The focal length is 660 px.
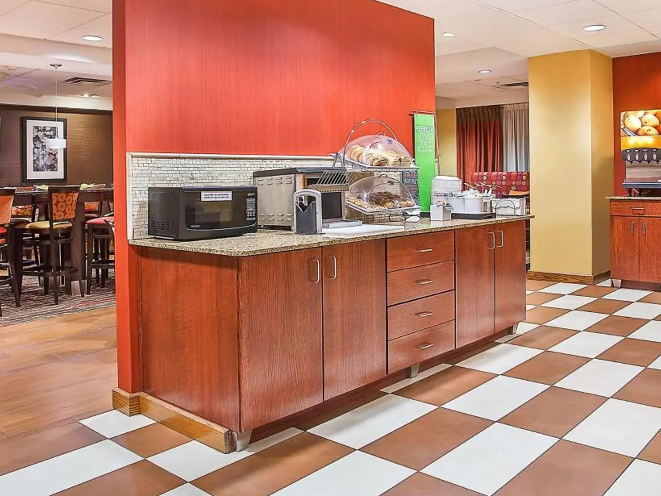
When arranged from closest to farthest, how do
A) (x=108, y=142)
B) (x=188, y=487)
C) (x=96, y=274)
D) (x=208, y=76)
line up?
(x=188, y=487) → (x=208, y=76) → (x=96, y=274) → (x=108, y=142)

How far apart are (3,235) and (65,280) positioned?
2.87 ft

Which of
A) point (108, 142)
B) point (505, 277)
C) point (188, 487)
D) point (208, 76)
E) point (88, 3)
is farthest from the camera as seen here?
point (108, 142)

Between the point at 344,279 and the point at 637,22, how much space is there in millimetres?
4404

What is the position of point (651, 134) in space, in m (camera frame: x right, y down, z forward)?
(3.38, -1.20, 6.84)

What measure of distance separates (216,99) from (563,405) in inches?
102

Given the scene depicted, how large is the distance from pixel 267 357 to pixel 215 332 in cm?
27

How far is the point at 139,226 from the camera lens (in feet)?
11.8

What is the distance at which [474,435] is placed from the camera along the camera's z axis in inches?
122

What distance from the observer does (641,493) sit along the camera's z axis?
2.48m

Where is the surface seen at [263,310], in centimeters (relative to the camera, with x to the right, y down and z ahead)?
(-30, 28, 298)

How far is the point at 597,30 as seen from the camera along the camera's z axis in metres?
6.27

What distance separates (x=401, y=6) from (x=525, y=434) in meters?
3.61

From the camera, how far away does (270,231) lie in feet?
12.5

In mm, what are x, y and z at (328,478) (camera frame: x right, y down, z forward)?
(-5, 945, 2705)

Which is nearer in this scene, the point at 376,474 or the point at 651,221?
the point at 376,474

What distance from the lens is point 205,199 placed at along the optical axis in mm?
3343

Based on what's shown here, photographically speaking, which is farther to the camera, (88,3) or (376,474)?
(88,3)

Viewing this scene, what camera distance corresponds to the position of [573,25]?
6.10m

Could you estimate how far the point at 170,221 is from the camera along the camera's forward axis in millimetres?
3346

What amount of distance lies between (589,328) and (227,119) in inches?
128

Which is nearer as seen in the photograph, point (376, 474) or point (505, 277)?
point (376, 474)

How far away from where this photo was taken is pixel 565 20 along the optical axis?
5.92 m
